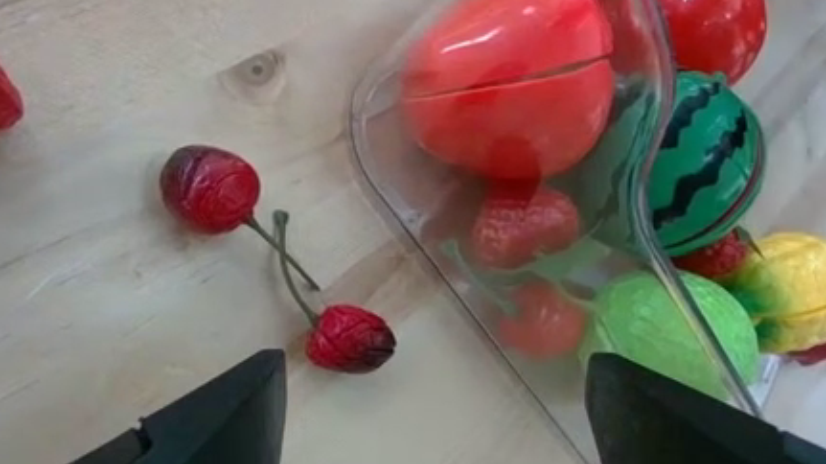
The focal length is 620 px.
After turning this image a quarter turn counterclockwise, is the big red fruit seen at (510, 73) above or below the striped watermelon?
Answer: below
Where would you grab the striped watermelon, its right or left side, to pull it in toward the middle of the image?
Answer: left
If the photo were rotated 180 degrees, which side of the big red fruit seen at (510, 73) would the lime green fruit seen at (665, 332) be on, right or left?
Answer: left
Camera's view: is leftward or rightward the way to push the yellow lemon so it ends up touching the lime green fruit seen at (665, 332)?
Answer: leftward
Which half of the photo should I crop off to keep the yellow lemon, right or left?
Answer: left
With +z pointing forward from the camera, does the big red fruit seen at (510, 73) have the lesser z coordinate compared with the yellow lemon?
Answer: yes
